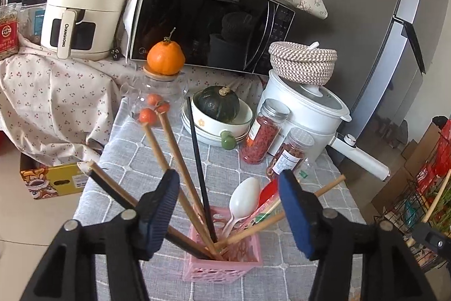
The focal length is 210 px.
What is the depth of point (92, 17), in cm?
37.7
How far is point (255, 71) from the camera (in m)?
0.63
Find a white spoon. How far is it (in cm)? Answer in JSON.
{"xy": [242, 204], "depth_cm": 22.1}
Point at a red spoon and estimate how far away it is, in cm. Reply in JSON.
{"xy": [268, 191], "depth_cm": 22.4}
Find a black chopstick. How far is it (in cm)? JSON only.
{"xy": [199, 166], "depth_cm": 21.8}
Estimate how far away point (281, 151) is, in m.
0.41
